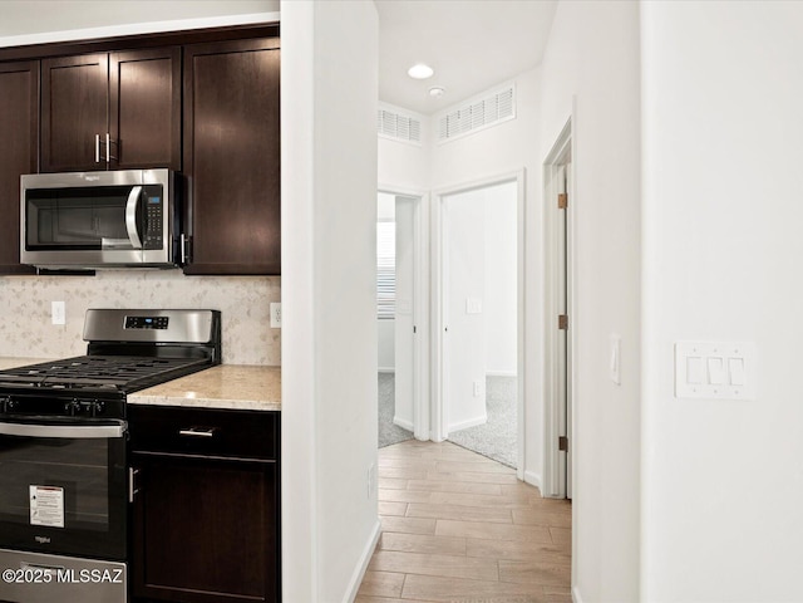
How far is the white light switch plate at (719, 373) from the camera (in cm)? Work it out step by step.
Edges: (674, 370), (754, 370)
True span ≈ 19.2 cm
Span in the image = 754 - 674 = 80 px
Focal length ≈ 500 px
Depth = focal length · true span / span in the image = 500 · 19.2 / 80 = 120.0 cm
